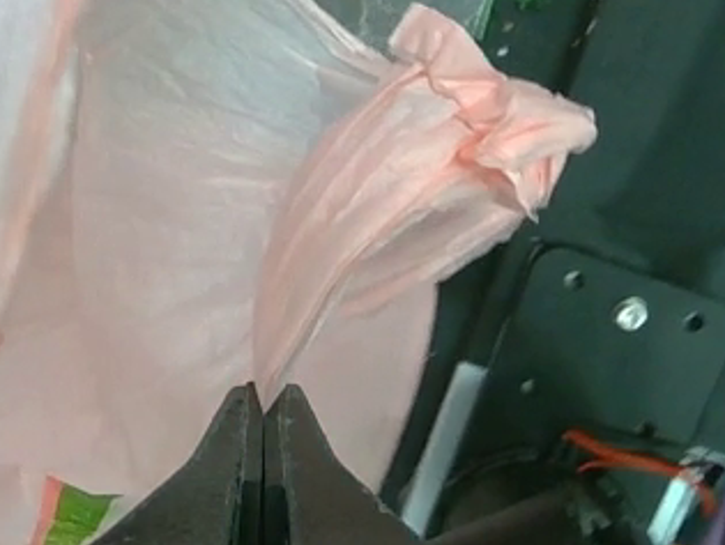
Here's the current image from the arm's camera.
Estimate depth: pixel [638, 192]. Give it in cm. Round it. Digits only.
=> 31
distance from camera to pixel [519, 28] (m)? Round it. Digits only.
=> 0.32
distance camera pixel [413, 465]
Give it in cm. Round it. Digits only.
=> 35
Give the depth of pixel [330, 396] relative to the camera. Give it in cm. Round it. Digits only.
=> 35
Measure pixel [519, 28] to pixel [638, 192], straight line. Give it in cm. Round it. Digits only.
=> 7
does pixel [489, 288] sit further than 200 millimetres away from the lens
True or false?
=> true
